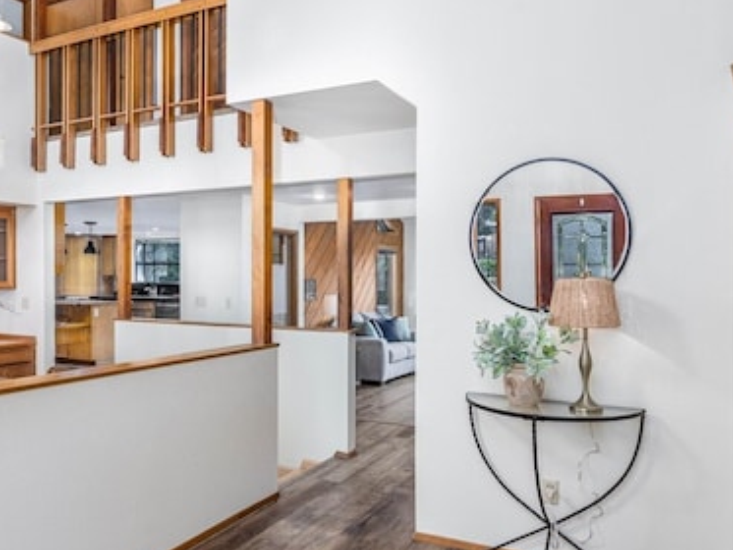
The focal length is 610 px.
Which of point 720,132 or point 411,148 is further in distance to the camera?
point 411,148

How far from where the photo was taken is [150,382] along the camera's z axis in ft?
9.04

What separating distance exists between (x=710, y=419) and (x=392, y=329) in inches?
243

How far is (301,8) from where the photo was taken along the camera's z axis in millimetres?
3427

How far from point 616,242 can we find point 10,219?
18.1 ft

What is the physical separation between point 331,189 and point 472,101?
130 inches

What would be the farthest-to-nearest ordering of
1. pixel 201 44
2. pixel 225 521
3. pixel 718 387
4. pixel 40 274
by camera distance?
1. pixel 40 274
2. pixel 201 44
3. pixel 225 521
4. pixel 718 387

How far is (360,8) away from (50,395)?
2.47m

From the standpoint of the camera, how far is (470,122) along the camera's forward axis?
310cm

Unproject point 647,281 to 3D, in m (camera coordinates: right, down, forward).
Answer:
(1.22, 0.03, 2.80)

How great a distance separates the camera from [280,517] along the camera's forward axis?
342 centimetres

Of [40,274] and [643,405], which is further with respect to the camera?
[40,274]

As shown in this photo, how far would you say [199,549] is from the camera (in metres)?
2.97

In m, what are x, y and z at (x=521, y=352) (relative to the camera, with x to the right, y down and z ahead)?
(0.68, 0.35, 2.80)

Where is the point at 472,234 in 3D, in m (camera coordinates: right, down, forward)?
(0.51, -0.20, 3.07)

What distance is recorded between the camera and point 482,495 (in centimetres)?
305

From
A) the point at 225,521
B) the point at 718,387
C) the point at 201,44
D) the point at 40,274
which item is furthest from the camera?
the point at 40,274

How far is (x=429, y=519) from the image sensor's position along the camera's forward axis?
315 centimetres

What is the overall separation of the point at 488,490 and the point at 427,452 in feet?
1.12

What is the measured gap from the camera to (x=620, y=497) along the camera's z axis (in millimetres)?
2818

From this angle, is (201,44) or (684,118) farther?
(201,44)

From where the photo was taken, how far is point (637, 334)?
2814mm

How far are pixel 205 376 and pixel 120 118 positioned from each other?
339 centimetres
